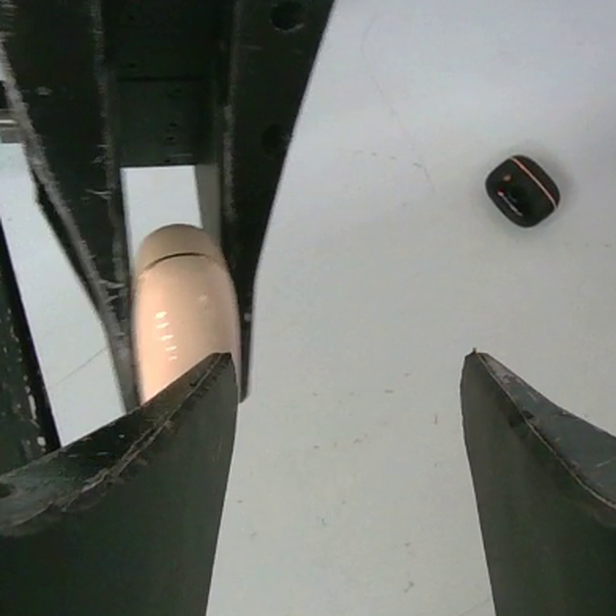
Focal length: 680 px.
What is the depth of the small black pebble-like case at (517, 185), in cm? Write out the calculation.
True size: about 5.3 cm
Edge pixels: (498, 166), (548, 217)
Apparent size = sqrt((548 - 498)^2 + (217 - 166)^2) = 71 px
Distance = focal length * true size / apparent size = 680 * 5.3 / 71 = 50.8 cm
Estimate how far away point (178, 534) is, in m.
0.096
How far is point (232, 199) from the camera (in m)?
0.171
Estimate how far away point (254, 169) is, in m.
0.169
